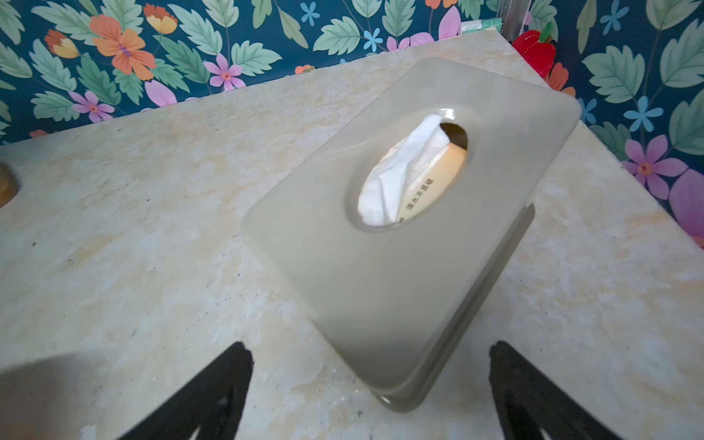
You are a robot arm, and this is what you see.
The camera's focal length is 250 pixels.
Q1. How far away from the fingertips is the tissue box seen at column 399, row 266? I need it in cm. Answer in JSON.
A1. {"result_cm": 3.9}

